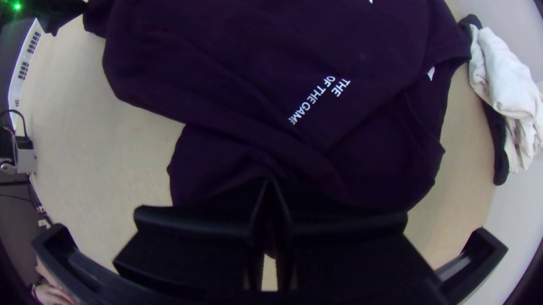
Let me know the depth of point <185, 79>. Report lengths in meters. Leave out the unit.
0.143
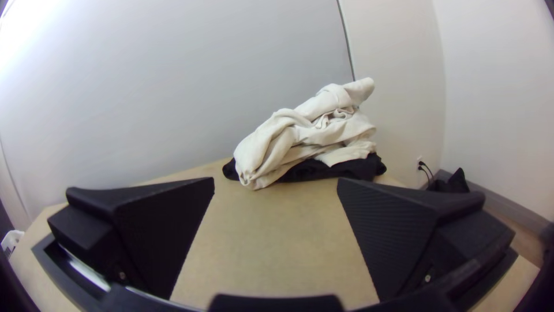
Let me know the depth of the black cloth at <341, 169>. Report lengths in meters. Leave out the unit.
0.317
